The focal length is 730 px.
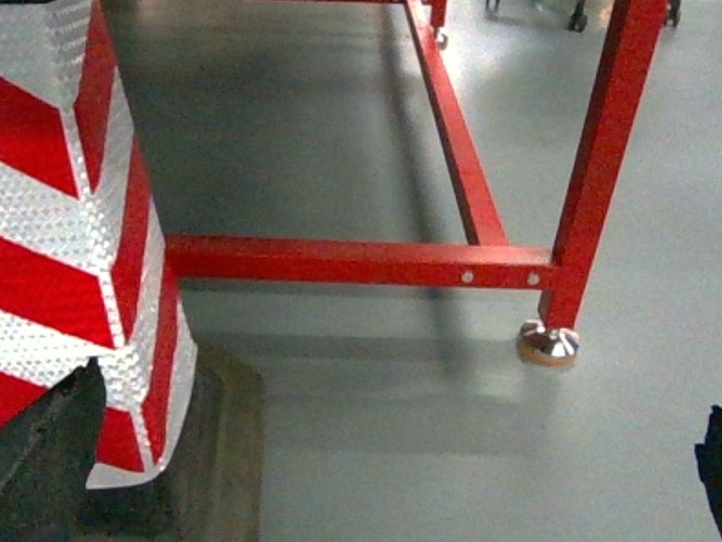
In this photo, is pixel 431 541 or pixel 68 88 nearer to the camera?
pixel 68 88

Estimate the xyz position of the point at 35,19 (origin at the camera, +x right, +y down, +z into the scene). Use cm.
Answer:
(-21.2, -16.4, 45.3)

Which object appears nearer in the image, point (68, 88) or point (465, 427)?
point (68, 88)

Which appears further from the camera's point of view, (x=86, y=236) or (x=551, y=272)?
(x=551, y=272)

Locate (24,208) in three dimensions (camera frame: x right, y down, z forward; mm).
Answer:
(-241, -44, 507)

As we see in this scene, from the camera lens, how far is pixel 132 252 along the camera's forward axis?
58.6cm

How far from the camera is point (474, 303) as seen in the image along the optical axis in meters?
1.056

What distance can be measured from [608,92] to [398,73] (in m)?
1.122

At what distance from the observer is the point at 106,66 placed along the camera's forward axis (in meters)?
0.545

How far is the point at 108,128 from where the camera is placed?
54.4 cm

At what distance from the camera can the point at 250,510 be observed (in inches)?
28.18

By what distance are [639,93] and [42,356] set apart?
0.619m

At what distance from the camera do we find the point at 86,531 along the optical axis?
64.7 cm

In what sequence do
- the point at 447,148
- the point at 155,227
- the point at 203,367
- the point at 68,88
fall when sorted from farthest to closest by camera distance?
the point at 447,148 > the point at 203,367 > the point at 155,227 > the point at 68,88

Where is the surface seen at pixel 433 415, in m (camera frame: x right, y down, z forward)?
(0.084, 0.169, 0.882)

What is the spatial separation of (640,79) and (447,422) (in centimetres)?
43.3

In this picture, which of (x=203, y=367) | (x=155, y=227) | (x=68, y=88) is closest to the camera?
(x=68, y=88)

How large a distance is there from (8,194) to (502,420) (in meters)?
0.608

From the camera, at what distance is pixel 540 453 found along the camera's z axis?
84.6 centimetres

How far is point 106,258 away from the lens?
53.8 cm

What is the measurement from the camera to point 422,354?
96.3 centimetres

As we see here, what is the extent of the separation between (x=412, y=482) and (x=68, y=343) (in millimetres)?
405

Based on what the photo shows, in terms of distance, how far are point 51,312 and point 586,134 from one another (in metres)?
0.581
